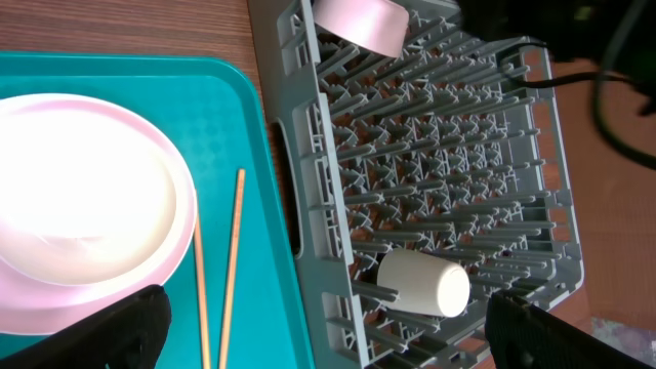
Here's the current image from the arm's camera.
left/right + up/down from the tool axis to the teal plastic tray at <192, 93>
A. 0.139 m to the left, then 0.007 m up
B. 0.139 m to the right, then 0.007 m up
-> A.
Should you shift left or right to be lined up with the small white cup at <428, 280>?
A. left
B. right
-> B.
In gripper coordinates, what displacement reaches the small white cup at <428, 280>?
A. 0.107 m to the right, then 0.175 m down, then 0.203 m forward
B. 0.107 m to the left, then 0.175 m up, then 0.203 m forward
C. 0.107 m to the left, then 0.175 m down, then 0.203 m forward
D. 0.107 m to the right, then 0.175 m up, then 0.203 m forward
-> A.
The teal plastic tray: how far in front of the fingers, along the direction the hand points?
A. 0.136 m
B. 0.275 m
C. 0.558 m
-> B.
